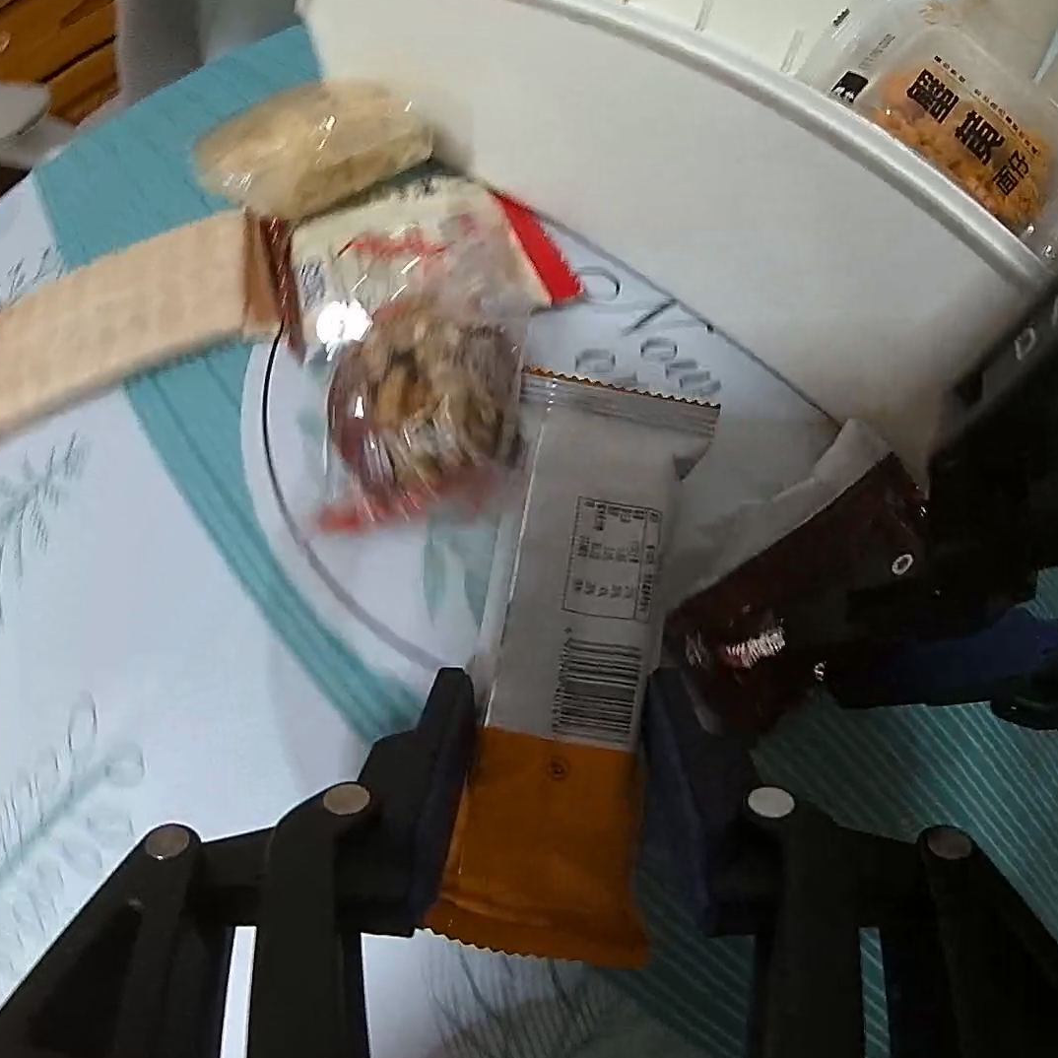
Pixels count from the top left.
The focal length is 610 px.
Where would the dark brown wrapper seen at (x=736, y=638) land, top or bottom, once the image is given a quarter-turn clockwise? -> Bottom.
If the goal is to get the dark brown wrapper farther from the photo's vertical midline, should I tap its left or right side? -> Left.
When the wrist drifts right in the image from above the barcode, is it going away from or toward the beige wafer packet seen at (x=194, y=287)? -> Away from.
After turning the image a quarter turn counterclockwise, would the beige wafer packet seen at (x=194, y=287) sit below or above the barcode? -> Below.
